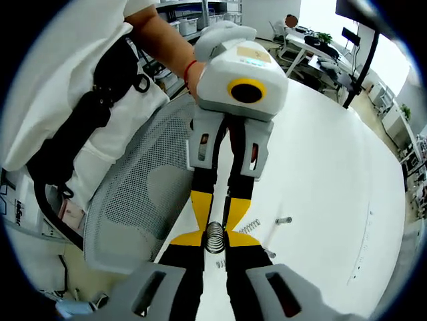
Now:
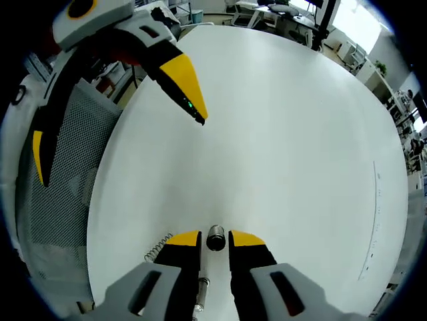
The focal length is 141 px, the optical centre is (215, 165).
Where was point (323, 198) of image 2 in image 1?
[330, 214]
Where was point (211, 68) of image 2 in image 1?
[282, 124]
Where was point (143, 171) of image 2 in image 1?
hidden
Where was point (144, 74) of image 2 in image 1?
hidden
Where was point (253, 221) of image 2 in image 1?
[297, 218]
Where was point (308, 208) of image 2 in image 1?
[322, 218]
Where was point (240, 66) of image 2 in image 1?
[299, 126]
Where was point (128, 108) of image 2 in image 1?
hidden
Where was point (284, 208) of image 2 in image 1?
[311, 215]
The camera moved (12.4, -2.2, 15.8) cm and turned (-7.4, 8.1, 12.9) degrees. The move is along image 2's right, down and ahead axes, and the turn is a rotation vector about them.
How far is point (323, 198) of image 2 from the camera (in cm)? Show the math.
Match in image 1: (330, 214)
Lens distortion: too large to triangulate
Depth ≈ 16.2 cm
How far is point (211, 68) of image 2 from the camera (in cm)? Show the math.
Match in image 1: (282, 124)
Lens distortion: too large to triangulate
Depth ≈ 23.6 cm
